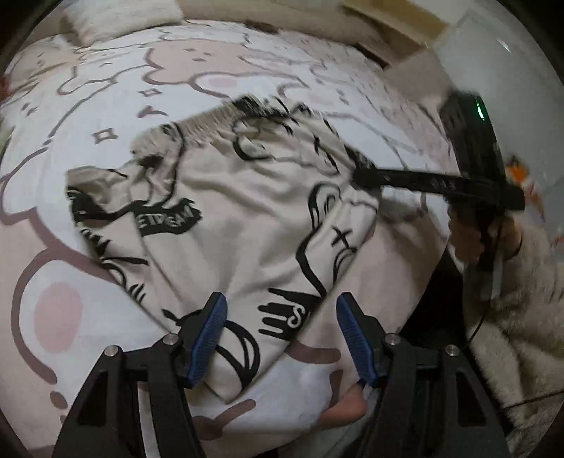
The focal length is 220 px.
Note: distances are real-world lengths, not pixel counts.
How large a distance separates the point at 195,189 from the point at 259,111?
105 millimetres

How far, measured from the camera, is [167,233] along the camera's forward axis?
115 millimetres

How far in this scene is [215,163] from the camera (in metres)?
0.142

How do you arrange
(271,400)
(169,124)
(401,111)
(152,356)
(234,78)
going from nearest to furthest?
(152,356), (271,400), (169,124), (234,78), (401,111)

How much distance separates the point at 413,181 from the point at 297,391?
180mm

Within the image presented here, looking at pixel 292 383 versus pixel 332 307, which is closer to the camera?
pixel 292 383

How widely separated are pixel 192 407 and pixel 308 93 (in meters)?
0.423

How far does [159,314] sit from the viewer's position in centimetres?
10.0

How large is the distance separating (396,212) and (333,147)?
106 millimetres

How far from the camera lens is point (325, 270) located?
0.141 m

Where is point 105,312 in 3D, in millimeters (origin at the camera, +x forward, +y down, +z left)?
(86, 40, 98)

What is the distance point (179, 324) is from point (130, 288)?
3.5 centimetres

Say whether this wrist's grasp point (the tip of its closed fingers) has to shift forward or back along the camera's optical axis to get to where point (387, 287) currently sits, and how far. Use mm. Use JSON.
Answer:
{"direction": "forward", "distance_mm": 43}

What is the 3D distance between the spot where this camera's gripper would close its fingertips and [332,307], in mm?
43

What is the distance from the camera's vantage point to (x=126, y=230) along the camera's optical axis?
10.5 centimetres

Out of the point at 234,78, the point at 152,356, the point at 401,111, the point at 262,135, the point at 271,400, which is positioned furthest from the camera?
the point at 401,111

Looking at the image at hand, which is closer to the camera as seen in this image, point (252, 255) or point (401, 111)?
point (252, 255)

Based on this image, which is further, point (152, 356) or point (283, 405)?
point (283, 405)

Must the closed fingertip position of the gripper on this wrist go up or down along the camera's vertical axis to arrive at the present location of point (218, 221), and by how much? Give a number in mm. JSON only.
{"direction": "up", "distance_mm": 47}

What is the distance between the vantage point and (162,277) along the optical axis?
0.348 ft

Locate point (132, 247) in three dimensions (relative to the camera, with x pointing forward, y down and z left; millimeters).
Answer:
(103, 4, 84)

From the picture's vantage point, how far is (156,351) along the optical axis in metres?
0.063

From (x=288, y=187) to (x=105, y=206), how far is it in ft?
0.419

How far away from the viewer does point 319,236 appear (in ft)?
0.489

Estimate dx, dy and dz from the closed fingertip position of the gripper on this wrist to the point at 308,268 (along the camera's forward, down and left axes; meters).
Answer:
(0.006, -0.017, -0.019)

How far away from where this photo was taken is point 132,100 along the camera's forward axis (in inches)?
6.76

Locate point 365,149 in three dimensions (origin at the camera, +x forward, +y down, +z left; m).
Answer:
(0.272, -0.130, -0.122)
